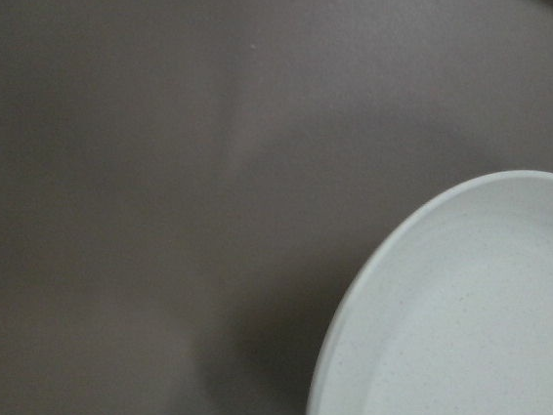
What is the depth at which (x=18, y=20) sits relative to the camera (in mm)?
191

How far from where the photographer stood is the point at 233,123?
0.696 feet

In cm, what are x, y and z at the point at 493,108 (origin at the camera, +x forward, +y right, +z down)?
(24.8, 11.8, -5.4)

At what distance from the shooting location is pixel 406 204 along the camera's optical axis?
0.233 m

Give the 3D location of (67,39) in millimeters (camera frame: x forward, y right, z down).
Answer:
(196, -90, -72)

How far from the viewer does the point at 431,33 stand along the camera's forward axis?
9.44 inches

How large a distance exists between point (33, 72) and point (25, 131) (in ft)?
0.083

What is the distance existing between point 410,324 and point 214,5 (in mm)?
166

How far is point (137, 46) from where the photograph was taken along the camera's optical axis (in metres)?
0.202

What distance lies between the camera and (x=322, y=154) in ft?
0.731

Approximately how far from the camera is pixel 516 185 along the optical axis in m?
0.180

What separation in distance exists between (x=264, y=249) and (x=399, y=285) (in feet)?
0.218

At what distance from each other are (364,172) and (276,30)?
3.18 inches

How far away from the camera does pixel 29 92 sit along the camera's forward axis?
191mm

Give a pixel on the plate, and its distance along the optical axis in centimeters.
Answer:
(468,326), 19.1 centimeters

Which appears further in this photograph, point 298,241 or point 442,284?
point 298,241

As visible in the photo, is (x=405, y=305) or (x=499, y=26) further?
(x=499, y=26)

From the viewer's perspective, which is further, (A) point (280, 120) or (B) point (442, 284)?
(A) point (280, 120)
